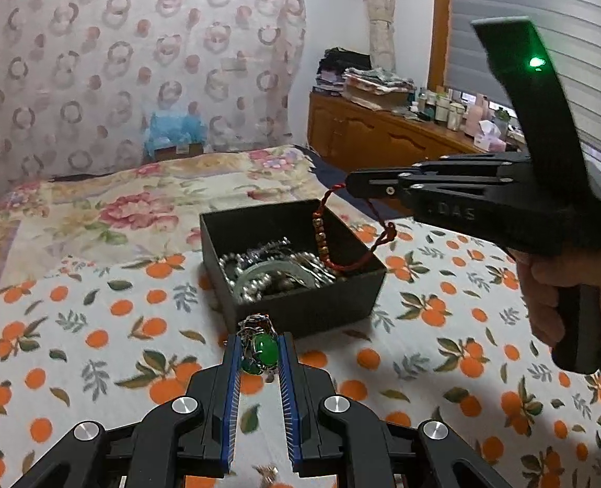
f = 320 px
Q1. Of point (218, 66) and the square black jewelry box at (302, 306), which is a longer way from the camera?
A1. point (218, 66)

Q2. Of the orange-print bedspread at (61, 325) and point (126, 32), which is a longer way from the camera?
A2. point (126, 32)

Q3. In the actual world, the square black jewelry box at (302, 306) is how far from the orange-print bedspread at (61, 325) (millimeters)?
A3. about 216mm

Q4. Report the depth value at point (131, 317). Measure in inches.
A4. about 9.7in

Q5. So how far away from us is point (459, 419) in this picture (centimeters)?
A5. about 20.3cm

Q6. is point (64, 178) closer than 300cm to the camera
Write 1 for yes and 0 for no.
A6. 1

